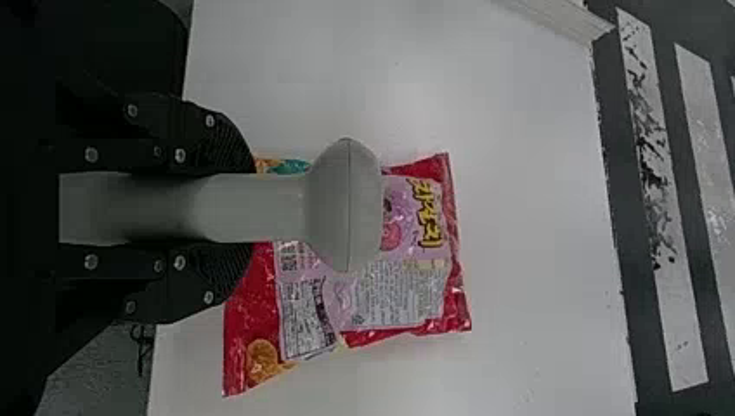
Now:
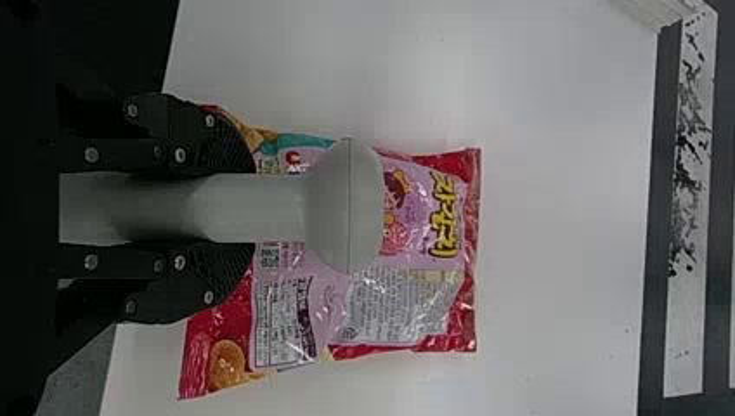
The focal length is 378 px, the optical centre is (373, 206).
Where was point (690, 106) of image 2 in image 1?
[642, 110]
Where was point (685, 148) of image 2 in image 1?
[645, 147]
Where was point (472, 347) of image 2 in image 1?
[468, 326]
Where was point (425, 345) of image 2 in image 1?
[426, 328]
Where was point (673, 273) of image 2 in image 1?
[657, 266]
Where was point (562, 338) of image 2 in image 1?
[549, 318]
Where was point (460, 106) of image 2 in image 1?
[428, 124]
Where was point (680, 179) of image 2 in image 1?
[646, 177]
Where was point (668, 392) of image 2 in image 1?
[676, 385]
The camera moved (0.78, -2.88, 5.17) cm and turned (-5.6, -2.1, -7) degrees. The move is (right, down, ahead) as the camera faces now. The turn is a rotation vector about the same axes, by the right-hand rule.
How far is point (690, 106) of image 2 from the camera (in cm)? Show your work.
Same point in image 1: (642, 110)
Lens distortion: small
Corrected for the turn = (642, 110) rotated by (5.6, 2.1, 7) degrees = (684, 103)
Parallax in x = 684 − 690 = -6 px, too small to triangulate
Estimated depth ≈ 213.8 cm
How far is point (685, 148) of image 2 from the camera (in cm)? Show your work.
Same point in image 1: (645, 147)
Lens distortion: small
Corrected for the turn = (645, 147) rotated by (5.6, 2.1, 7) degrees = (679, 143)
Parallax in x = 679 − 685 = -6 px, too small to triangulate
Estimated depth ≈ 209.8 cm
